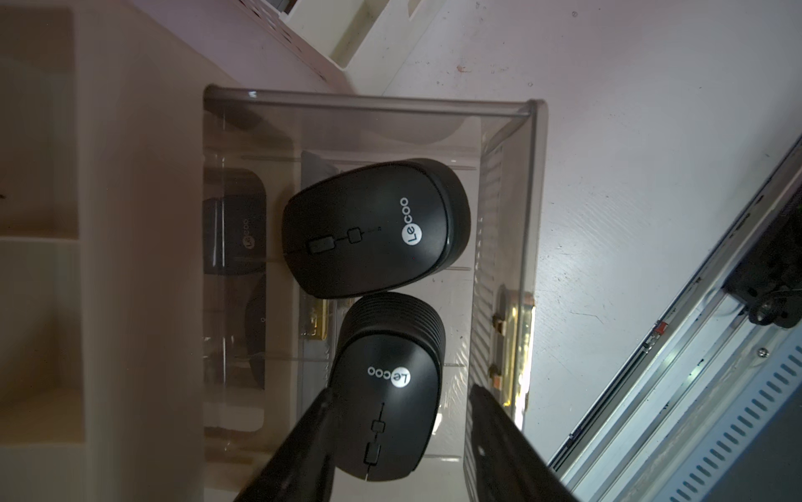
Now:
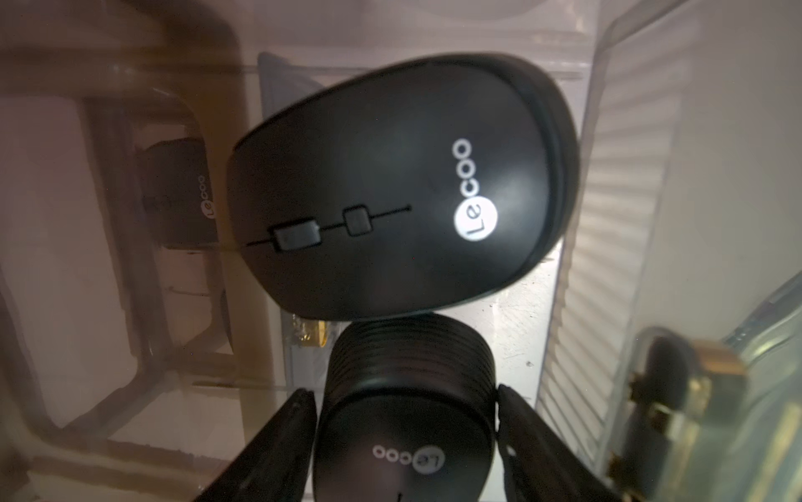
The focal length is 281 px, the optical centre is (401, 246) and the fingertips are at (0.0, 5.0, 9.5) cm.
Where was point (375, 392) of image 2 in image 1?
[370, 332]
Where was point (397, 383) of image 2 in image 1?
[382, 328]
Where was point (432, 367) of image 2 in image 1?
[402, 320]
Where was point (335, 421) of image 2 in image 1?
[346, 350]
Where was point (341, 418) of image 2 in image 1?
[350, 349]
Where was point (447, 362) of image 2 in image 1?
[411, 318]
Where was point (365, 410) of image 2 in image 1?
[364, 344]
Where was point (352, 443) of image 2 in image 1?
[356, 364]
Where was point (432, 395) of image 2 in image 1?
[403, 336]
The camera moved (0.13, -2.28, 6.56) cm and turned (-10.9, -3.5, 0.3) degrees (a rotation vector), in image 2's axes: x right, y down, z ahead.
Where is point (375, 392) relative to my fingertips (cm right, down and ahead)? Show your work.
In image 1: (370, 332)
Lens distortion: small
With the camera's turn undone = (370, 332) rotated by (10.9, 3.5, -0.3) degrees = (388, 276)
Shift in y = 276 - 392 = -116 px
Pixels from centre = 276 - 246 = 30 px
Depth = (focal length * move down - pixels from centre * move ahead) / shift = (281 * (-2.28) - 30 * 6.56) / (-116) = (-640.68 - 196.8) / (-116) = -837.48 / (-116) = 7.2 cm
Right of the camera ~ -0.7 cm
Down from the camera ~ 3.5 cm
Offset = (right, down, depth) - fingertips = (-0.7, 3.5, 7.2) - (0.0, 5.0, 9.5) = (-0.7, -1.5, -2.3) cm
Would the fingertips close on that exact spot? no
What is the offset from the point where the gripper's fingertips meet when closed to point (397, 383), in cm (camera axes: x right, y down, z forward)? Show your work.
In image 1: (382, 328)
Lens distortion: small
With the camera's turn undone = (382, 328) rotated by (10.9, 3.5, -0.3) degrees = (400, 272)
Shift in y = 272 - 383 = -111 px
Pixels from centre = 272 - 246 = 26 px
Depth = (focal length * move down - pixels from centre * move ahead) / shift = (281 * (-2.28) - 26 * 6.56) / (-111) = (-640.68 - 170.56) / (-111) = -811.24 / (-111) = 7.3 cm
Right of the camera ~ -0.1 cm
Down from the camera ~ 3.3 cm
Offset = (right, down, depth) - fingertips = (-0.1, 3.3, 7.3) - (0.0, 5.0, 9.5) = (-0.1, -1.7, -2.2) cm
Would the fingertips close on that exact spot? no
